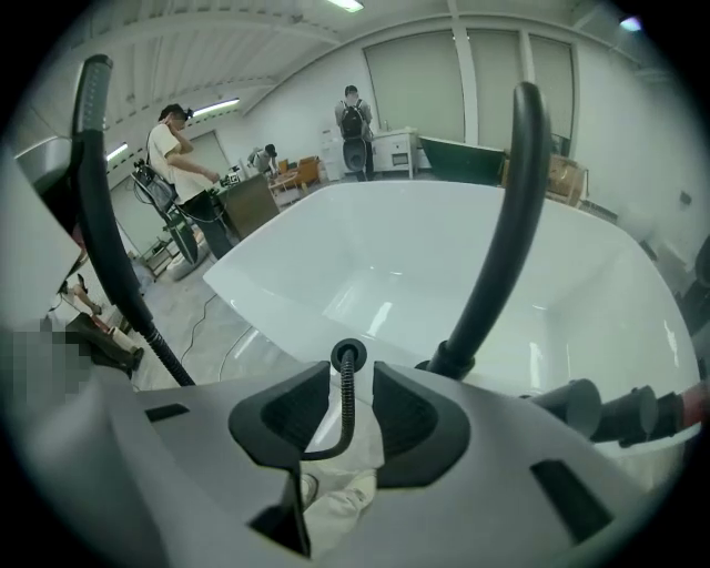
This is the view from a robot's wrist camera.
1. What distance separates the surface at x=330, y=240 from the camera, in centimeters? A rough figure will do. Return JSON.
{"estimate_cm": 84}
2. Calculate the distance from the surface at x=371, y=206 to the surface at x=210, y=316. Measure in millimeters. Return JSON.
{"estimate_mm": 1581}
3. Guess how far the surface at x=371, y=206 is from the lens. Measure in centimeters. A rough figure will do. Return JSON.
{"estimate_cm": 75}
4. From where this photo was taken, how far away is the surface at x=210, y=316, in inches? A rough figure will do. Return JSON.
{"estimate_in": 47}
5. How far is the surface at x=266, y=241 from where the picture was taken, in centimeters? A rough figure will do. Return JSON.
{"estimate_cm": 61}
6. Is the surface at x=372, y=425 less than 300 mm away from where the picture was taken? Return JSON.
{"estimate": false}
